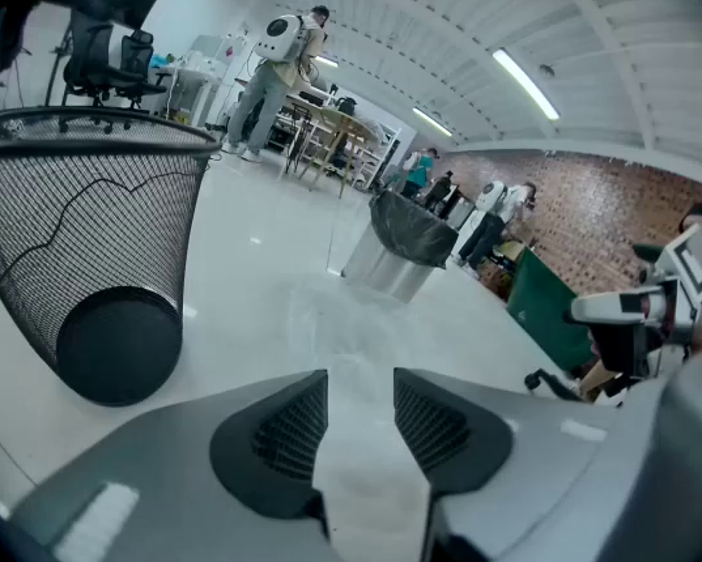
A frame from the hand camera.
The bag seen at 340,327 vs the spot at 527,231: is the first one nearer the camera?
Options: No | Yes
Yes
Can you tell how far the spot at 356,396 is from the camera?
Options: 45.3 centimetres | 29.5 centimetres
29.5 centimetres
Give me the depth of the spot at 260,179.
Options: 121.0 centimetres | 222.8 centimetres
121.0 centimetres
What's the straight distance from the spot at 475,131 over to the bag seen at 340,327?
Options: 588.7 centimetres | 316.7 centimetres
588.7 centimetres
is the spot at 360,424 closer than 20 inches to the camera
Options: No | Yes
Yes
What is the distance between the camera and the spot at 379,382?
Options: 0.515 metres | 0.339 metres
0.339 metres
